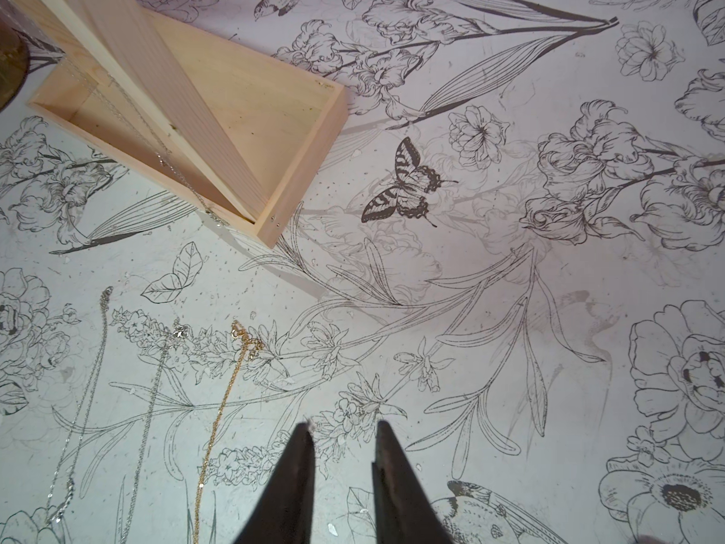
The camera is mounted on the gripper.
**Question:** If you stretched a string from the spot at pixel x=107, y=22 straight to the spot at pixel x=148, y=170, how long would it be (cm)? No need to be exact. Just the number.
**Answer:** 19

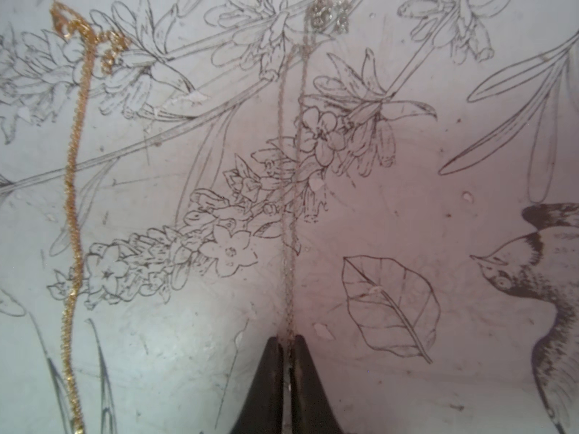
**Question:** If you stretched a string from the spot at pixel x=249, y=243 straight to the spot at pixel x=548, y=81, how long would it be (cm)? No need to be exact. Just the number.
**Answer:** 13

